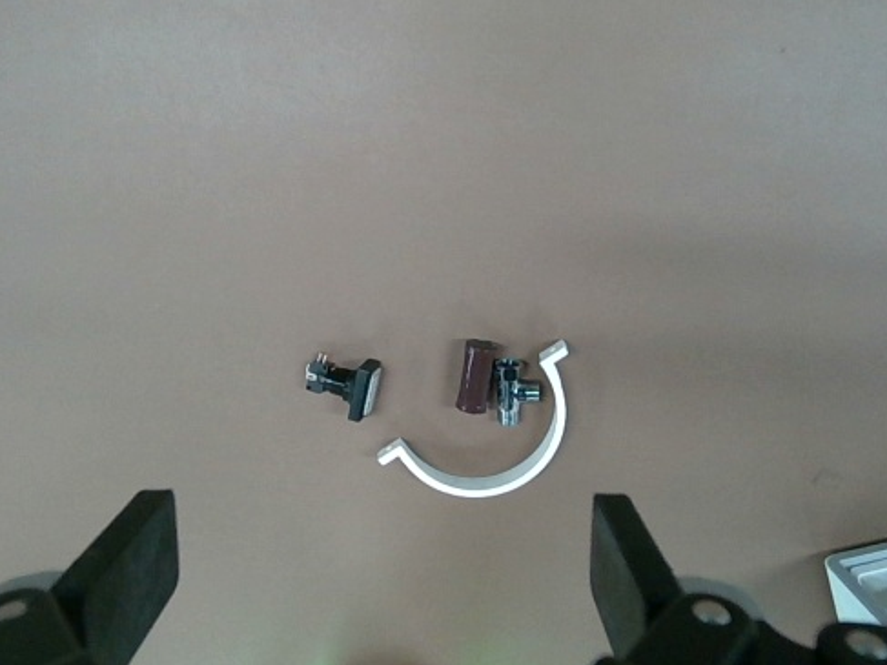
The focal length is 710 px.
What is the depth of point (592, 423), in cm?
64.6
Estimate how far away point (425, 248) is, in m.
0.625
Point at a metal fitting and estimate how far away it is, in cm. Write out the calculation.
Position in the image: (514, 390)
Opposite edges: (516, 358), (520, 415)
Span in pixels = √((520 - 516)² + (415 - 358)²) = 57 px
True span ≈ 5.1 cm
Distance from the camera = focal length × true span / span in pixels = 710 × 5.1 / 57 = 63.5 cm
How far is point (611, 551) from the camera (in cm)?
13.6
